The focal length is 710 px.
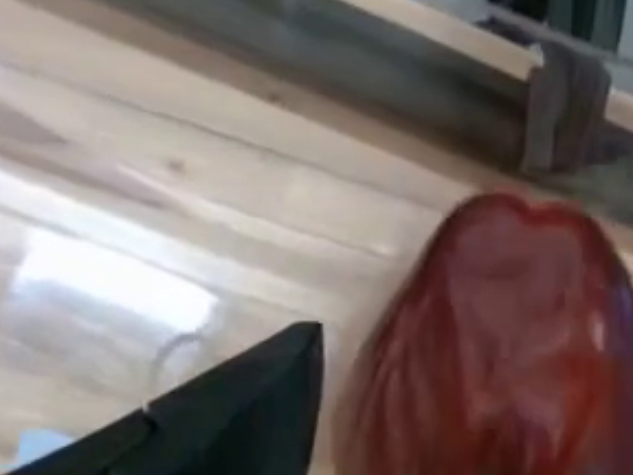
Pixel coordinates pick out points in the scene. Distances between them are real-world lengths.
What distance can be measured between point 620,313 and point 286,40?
0.119 metres

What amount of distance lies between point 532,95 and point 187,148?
9.5cm

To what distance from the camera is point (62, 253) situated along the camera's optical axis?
0.193 metres

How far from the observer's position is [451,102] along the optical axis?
7.92 inches

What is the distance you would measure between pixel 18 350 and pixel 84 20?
0.088 m

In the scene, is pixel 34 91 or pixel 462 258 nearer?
pixel 462 258

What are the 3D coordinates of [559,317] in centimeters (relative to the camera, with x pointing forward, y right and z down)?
(13.5, 4.8, 1.6)

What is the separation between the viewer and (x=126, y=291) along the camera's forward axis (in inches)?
7.55

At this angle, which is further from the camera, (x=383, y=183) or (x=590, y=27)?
(x=383, y=183)

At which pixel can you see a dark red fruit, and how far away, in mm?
(515, 407), 129 mm

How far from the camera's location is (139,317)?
190 mm

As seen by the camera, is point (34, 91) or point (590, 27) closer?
point (590, 27)

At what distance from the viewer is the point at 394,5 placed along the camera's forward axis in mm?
195

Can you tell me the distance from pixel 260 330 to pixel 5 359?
0.058m

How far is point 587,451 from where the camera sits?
12.6cm

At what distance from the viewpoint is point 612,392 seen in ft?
0.421

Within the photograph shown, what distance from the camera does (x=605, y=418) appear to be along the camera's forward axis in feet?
0.417

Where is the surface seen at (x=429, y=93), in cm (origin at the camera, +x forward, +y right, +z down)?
(20.2, 3.3, -4.1)
